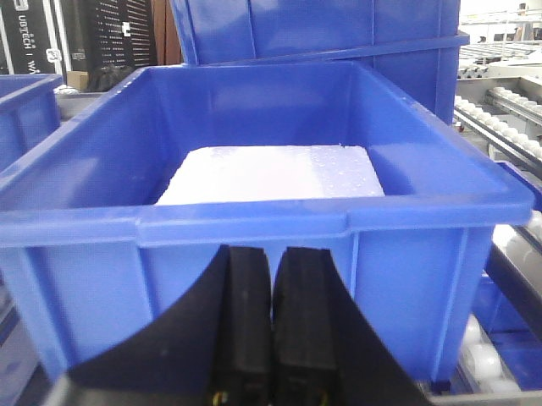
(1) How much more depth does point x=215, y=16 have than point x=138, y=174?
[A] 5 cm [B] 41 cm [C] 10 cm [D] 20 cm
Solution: C
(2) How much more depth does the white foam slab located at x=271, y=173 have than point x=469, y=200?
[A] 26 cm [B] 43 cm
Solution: A
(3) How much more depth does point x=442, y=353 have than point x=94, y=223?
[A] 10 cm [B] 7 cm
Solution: B
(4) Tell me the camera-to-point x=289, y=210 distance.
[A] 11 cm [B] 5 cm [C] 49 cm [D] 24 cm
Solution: D
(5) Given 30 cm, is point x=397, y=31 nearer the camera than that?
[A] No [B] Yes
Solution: A
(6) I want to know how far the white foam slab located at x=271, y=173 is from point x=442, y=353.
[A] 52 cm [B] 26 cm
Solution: B
